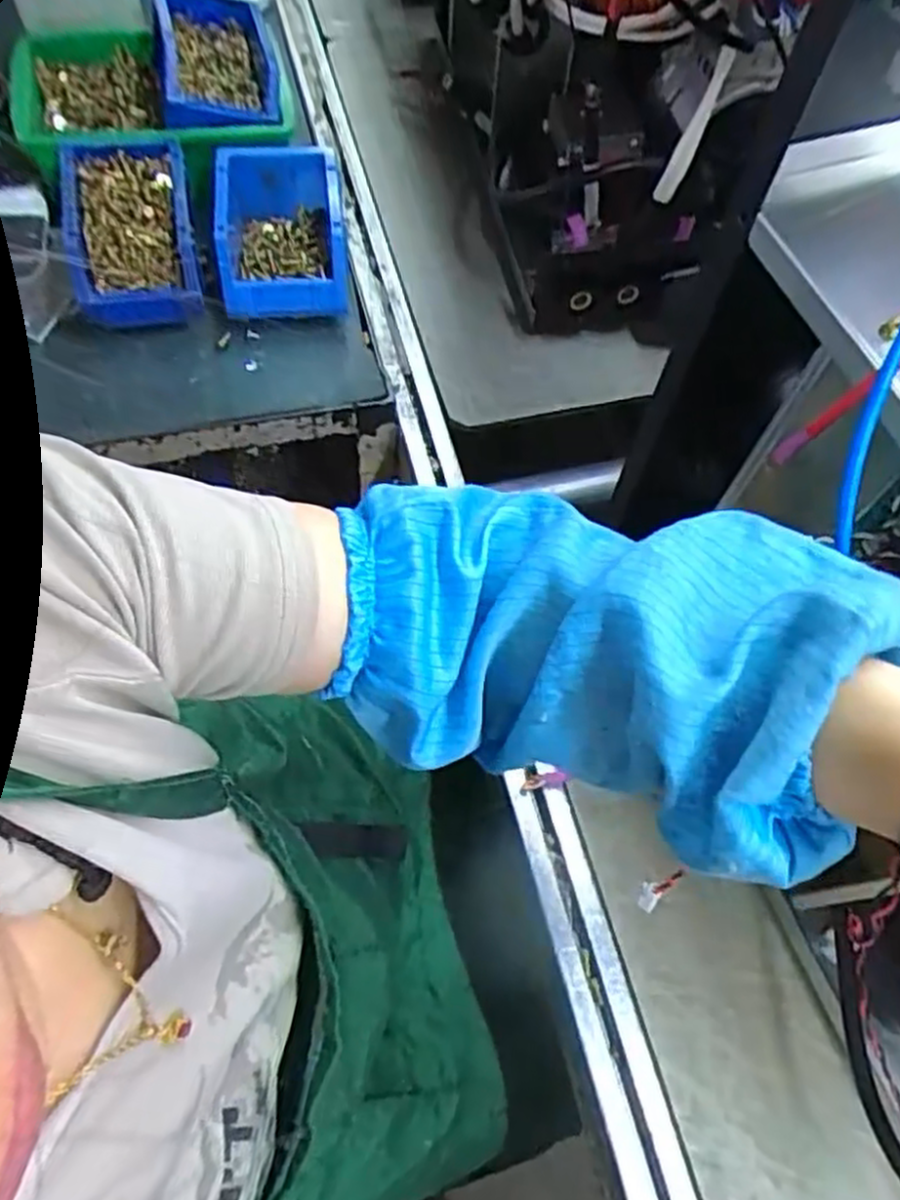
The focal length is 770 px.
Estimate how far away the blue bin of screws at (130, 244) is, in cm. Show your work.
Endpoints: (130, 144), (130, 330)
Actual size ≈ 16.3 cm
Apparent size = 330 − 144 = 186 px
Depth = focal length × actual size ÷ apparent size = 770 × 16.3 ÷ 186 = 67.5 cm
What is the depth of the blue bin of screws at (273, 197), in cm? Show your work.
Endpoints: (280, 147), (280, 320)
Actual size ≈ 15.6 cm
Apparent size = 320 − 147 = 173 px
Depth = focal length × actual size ÷ apparent size = 770 × 15.6 ÷ 173 = 69.4 cm
